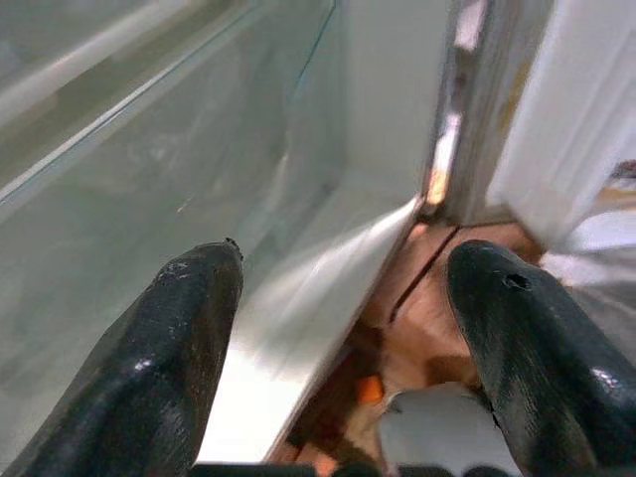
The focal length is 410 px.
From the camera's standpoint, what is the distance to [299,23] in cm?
26.3

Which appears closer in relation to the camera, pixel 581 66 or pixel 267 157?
pixel 581 66

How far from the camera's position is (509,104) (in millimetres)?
306

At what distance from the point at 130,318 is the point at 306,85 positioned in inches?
10.85

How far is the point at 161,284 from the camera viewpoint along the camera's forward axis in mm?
71

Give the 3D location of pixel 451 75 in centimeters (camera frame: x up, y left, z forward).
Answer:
(12.7, -10.1, 30.9)

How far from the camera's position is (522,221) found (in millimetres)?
368

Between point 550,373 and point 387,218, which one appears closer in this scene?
point 550,373

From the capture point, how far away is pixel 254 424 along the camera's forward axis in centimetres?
30.2

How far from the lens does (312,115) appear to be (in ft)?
1.091

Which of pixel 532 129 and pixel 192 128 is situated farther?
pixel 532 129

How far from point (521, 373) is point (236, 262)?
64mm

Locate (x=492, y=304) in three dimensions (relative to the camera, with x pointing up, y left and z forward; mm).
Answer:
(-13, -34, 80)

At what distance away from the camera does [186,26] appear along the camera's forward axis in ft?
0.611

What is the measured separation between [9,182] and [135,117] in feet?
0.197

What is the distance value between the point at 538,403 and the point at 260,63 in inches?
9.56

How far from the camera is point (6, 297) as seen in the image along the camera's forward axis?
17.5cm

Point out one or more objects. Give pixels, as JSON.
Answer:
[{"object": "clear drawer", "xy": [179, 179]}]
